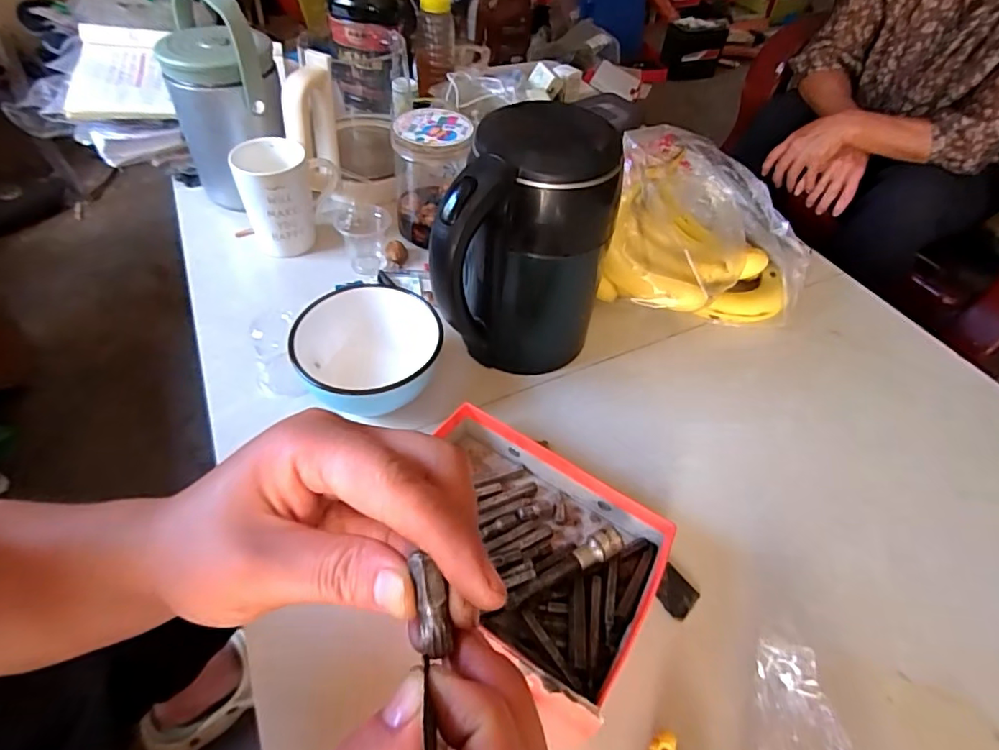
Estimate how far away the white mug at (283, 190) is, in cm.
66.8
